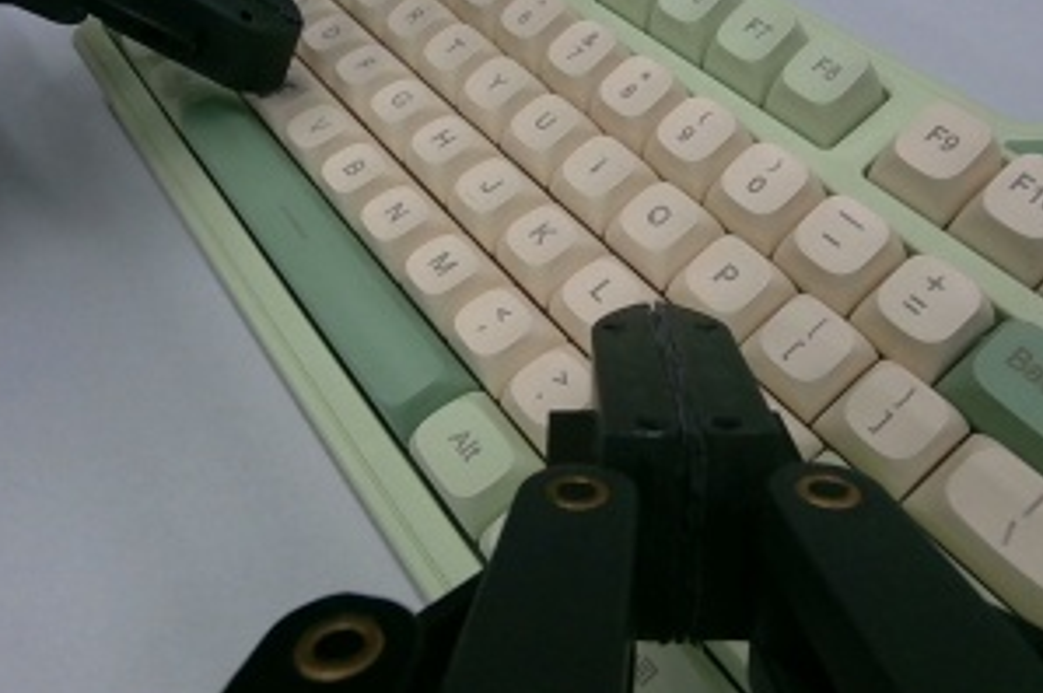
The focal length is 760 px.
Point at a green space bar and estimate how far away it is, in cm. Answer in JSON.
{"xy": [411, 376], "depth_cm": 14.4}
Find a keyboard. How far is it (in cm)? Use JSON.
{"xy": [568, 134], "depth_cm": 16.5}
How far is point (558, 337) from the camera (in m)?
0.14
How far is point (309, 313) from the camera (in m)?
0.16
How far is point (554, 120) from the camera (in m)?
0.17
